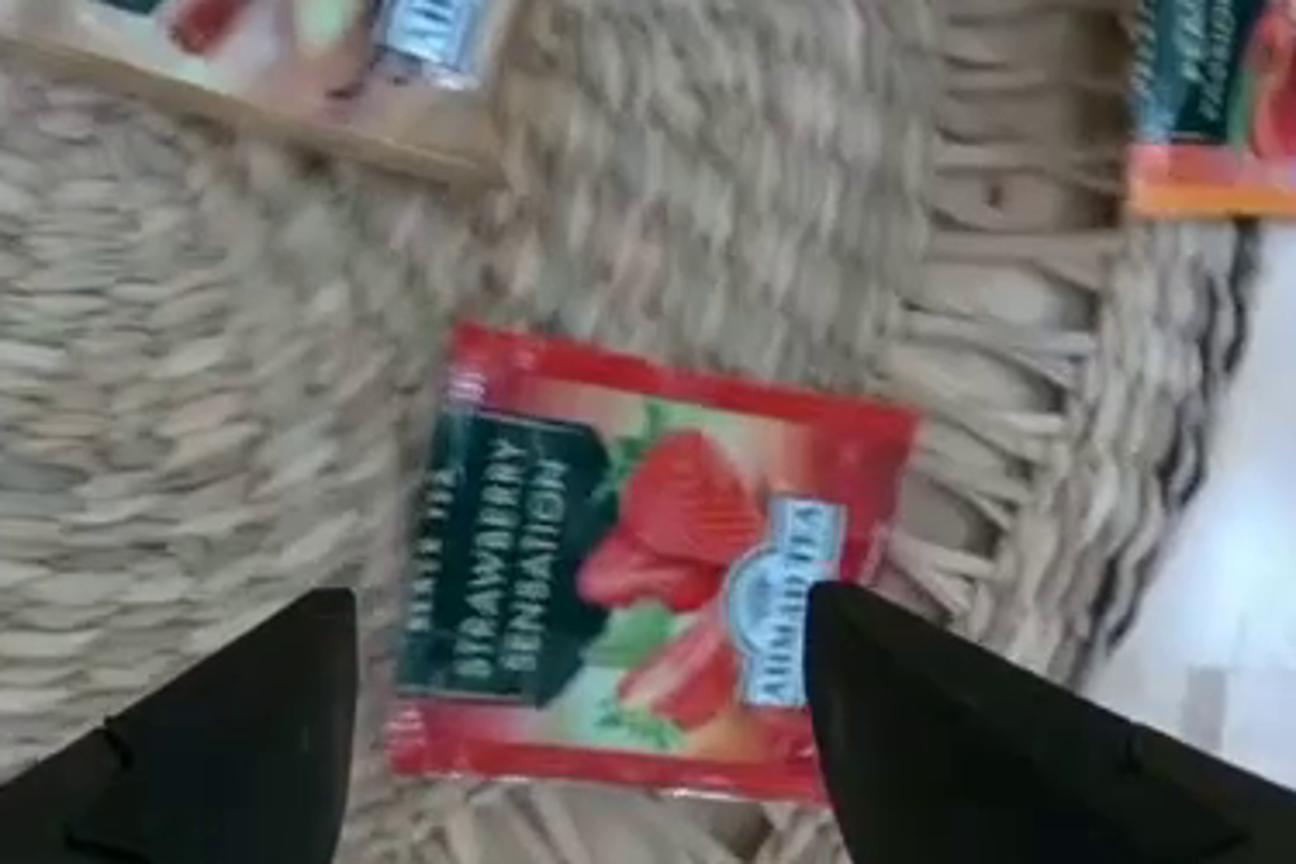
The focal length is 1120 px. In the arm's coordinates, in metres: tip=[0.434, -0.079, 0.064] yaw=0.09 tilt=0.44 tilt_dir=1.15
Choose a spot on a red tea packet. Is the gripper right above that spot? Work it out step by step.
Red tea packet: at (637, 561)
Spot straight below the gripper: (476, 588)
Gap right in the picture ~ 0.024 m
Gap up in the picture ~ 0.004 m
Picture right, in the arm's axes = (cos(yaw), sin(yaw)) = (cos(0.09), sin(0.09)) = (0.996, 0.090)
Picture up, in the arm's axes = (-sin(yaw), cos(yaw)) = (-0.090, 0.996)
Move = gap right * picture right + gap up * picture up = 0.024 * (0.996, 0.090) + 0.004 * (-0.090, 0.996) = (0.024, 0.006) m
Target = tip + move = (0.434, -0.079) + (0.024, 0.006) = (0.458, -0.073) m
Length of the move = sqrt(0.024**2 + 0.006**2) = 0.025 m
Lined up (within 0.02 m)? 0.025 >= 0.02, so no
